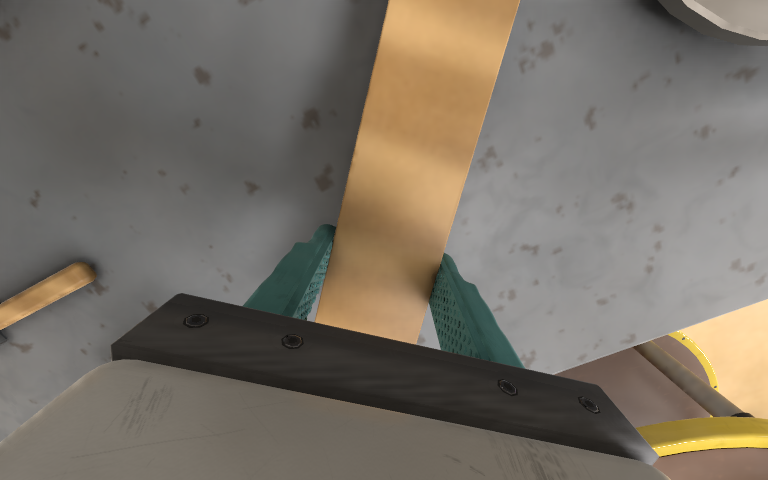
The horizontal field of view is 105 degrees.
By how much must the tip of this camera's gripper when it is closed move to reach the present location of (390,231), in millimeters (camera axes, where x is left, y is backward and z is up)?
(-4, 27, 15)

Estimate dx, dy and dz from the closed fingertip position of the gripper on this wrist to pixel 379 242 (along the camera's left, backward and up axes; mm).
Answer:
(2, 26, 9)

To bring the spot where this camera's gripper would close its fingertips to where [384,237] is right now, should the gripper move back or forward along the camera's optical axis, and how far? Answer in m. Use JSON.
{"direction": "back", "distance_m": 0.026}

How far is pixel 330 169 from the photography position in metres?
0.211

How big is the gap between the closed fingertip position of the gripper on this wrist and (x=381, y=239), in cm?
2.8

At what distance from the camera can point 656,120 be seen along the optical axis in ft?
0.652

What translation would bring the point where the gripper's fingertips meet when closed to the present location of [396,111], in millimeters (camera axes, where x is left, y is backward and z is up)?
(-7, 38, 74)

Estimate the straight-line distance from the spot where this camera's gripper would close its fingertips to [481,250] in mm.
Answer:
89

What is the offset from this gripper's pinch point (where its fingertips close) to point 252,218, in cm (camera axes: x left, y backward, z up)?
(9.8, -3.8, 2.6)

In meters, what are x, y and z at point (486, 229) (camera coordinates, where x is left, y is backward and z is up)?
(-0.078, -0.225, 0.008)

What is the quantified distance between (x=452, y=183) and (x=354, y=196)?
52 mm

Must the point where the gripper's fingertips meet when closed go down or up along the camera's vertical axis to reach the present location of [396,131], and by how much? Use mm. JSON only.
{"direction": "up", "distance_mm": 65}

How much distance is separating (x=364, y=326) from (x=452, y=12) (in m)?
0.165

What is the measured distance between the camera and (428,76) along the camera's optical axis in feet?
0.475

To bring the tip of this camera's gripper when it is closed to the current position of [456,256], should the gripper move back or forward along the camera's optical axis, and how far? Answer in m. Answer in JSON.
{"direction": "forward", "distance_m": 0.047}

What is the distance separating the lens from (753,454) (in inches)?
12.11

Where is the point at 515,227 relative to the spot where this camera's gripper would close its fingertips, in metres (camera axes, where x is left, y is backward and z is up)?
(-0.100, -0.039, 0.020)

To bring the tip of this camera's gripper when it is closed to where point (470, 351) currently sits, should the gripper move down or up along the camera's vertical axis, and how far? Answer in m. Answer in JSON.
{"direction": "down", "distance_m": 0.028}

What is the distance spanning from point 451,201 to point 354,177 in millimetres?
52

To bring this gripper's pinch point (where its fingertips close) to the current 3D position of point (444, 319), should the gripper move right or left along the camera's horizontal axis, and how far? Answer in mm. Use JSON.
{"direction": "right", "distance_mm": 29}
